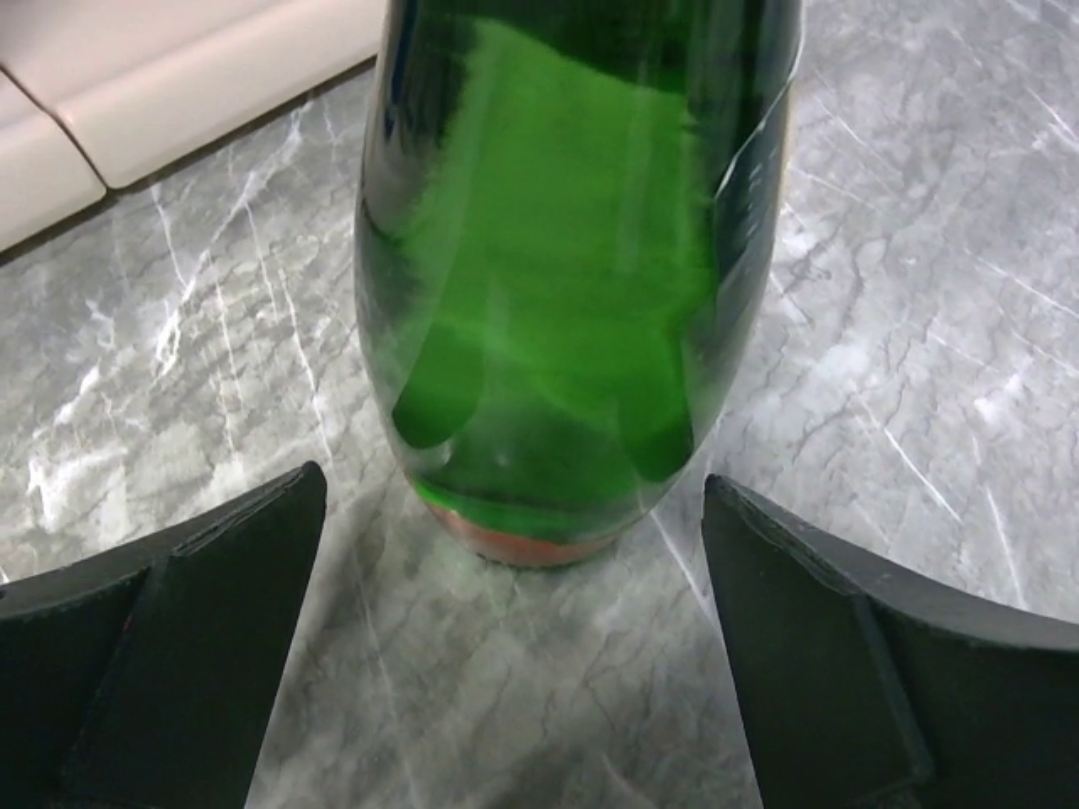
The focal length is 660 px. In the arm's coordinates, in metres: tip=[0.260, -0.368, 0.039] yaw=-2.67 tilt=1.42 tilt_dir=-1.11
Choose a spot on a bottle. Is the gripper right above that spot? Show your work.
Bottle: pixel (567, 209)
Where the gripper would land: (511, 487)
Error right in the image ≈ 0.002 m
Error up in the image ≈ -0.004 m
Image right, in the arm's axes = (cos(yaw), sin(yaw)) = (cos(-2.67), sin(-2.67)) = (-0.891, -0.454)
Image up, in the arm's axes = (-sin(yaw), cos(yaw)) = (0.454, -0.891)
Move = error right × image right + error up × image up = 0.002 × (-0.891, -0.454) + (-0.004) × (0.454, -0.891) = (-0.004, 0.003) m
Goal = tip + move = (0.260, -0.368) + (-0.004, 0.003) = (0.256, -0.365) m
Length of the move = √((-0.004)² + 0.003²) = 0.005 m
Lined up (within 0.02 m)? 0.005 < 0.02, so yes
